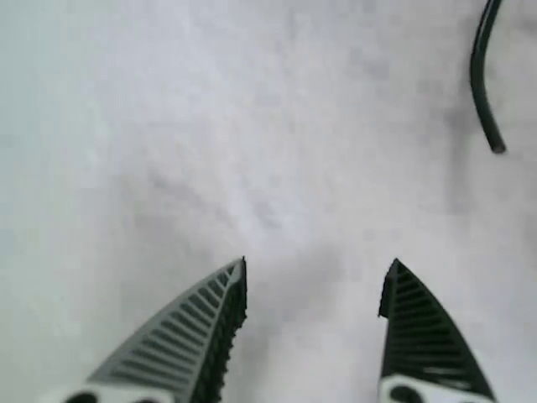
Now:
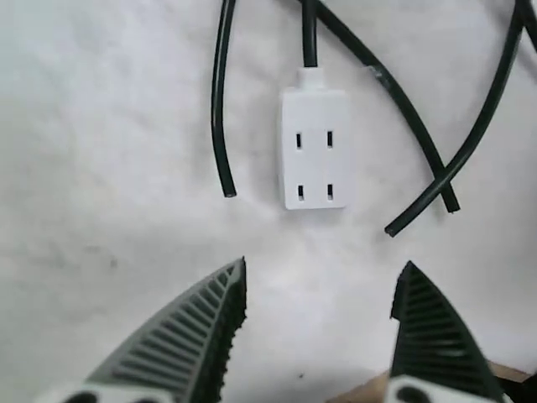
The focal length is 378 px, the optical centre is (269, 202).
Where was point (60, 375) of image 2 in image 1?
hidden
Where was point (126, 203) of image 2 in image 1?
[314, 150]
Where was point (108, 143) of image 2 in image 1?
[320, 76]
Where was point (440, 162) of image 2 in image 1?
out of view
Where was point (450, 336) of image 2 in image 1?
on the gripper
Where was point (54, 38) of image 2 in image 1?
out of view
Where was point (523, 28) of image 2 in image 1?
out of view
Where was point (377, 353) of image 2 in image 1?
out of view
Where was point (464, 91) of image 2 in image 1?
out of view
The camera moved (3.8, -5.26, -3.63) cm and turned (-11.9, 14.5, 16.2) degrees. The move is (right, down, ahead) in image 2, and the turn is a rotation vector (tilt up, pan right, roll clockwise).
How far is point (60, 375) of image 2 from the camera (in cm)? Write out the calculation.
In image 1: hidden, so can't triangulate
Depth by eye ≈ 22.1 cm
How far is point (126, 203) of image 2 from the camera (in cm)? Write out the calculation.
In image 1: (314, 150)
Lens distortion: small
With the camera's turn undone = (314, 150) rotated by (11.9, -14.5, -16.2) degrees = (190, 69)
Parallax in y = 69 - 203 = -134 px
Pixels from centre = 69 - 202 = -133 px
Depth = (focal length × move down - pixels from centre × move ahead) / parallax = (378 × (-5.26) - (-133) × (-3.63)) / (-134) = (-1988.28 - 482.79) / (-134) = -2471.07 / (-134) = 18.4 cm
